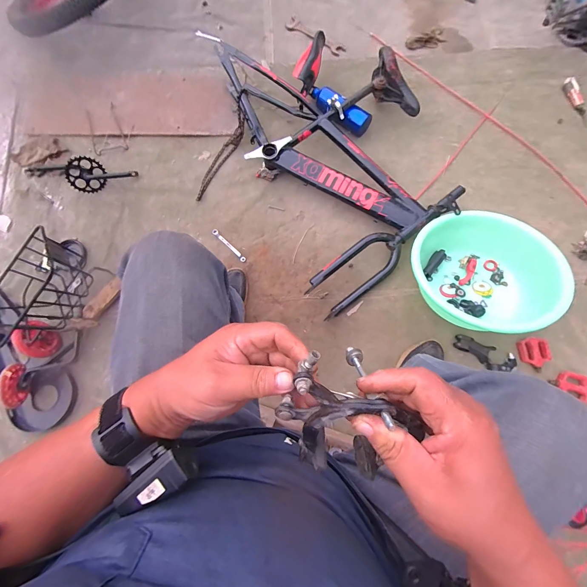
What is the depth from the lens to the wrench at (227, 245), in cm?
87.7
